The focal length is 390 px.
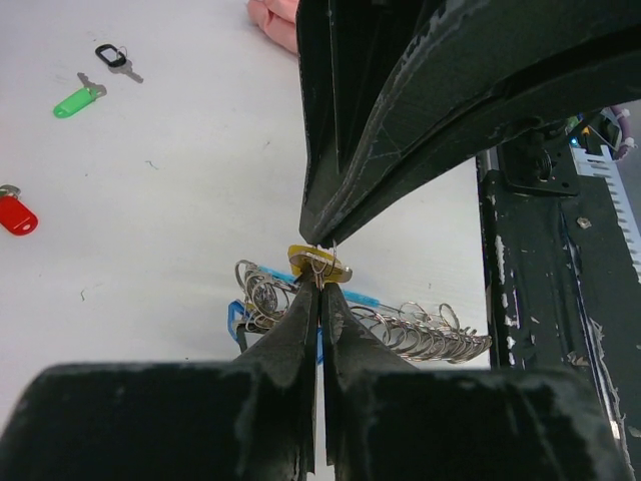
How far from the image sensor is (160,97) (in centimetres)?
41.7

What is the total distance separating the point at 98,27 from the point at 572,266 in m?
0.591

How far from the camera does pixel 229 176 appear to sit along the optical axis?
1.184 ft

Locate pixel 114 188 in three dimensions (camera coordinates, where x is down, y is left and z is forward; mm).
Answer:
(-46, 190, 348)

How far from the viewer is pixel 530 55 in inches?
2.40

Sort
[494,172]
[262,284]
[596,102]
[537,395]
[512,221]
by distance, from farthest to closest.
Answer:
[494,172] → [512,221] → [262,284] → [596,102] → [537,395]

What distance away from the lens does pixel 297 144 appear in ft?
1.270

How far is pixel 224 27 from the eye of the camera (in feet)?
1.624

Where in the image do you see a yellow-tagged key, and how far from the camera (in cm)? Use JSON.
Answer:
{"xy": [321, 265], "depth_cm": 14.9}

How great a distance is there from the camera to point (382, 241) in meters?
0.329

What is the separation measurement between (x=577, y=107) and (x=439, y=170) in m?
0.034

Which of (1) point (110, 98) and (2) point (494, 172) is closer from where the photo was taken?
(2) point (494, 172)

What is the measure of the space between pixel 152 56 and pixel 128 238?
0.258 m

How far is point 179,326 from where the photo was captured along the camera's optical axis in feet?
0.927

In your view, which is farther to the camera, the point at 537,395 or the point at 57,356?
the point at 57,356

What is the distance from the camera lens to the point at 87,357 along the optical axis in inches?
10.53

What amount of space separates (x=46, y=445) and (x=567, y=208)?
401mm

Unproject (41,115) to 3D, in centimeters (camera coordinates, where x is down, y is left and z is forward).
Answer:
(-12.7, 29.1, 39.5)
